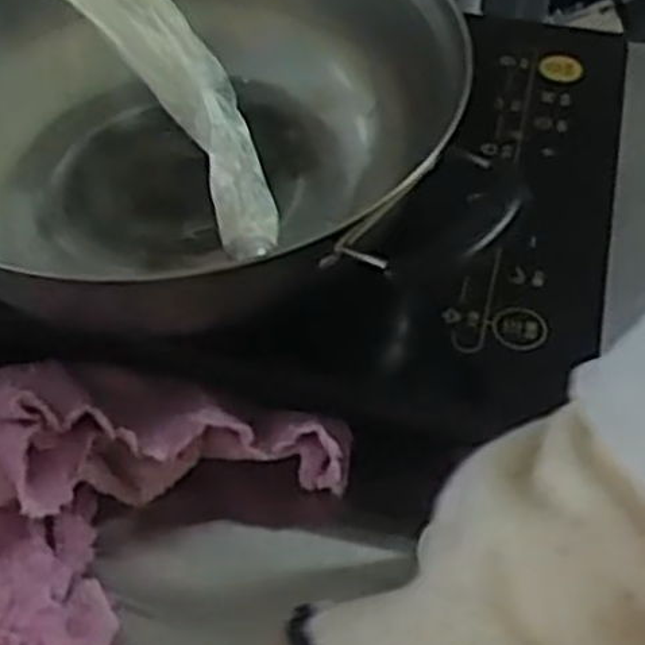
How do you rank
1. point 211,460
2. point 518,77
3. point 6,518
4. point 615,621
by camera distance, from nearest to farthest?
point 615,621
point 6,518
point 211,460
point 518,77

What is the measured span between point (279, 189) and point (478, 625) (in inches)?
10.61

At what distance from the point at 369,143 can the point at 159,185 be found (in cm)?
10.8

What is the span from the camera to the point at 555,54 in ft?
1.923

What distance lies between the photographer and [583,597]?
309 mm

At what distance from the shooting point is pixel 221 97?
1.698 ft

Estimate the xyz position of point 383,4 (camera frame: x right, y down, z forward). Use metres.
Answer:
(0.031, -0.162, 0.523)

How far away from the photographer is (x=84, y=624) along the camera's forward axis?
1.326 ft

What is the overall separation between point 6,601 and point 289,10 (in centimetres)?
32.5

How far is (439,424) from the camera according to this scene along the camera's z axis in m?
0.467

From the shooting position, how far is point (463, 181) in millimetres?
427

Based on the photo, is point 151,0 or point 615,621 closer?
point 615,621

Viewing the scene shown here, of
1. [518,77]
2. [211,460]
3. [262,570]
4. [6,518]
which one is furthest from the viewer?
[262,570]

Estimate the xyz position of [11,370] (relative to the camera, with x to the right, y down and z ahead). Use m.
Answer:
(-0.144, 0.022, 0.482)

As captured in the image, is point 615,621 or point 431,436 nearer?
point 615,621

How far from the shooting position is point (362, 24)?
1.732 feet

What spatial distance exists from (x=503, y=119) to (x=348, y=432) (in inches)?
7.68

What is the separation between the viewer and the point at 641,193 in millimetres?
596

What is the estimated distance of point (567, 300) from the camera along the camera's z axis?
467mm

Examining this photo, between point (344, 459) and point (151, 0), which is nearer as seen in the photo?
point (344, 459)

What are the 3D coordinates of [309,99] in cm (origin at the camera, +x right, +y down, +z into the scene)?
(-0.7, -12.0, 55.4)

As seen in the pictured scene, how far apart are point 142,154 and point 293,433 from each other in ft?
0.592

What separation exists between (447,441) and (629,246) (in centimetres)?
18.9
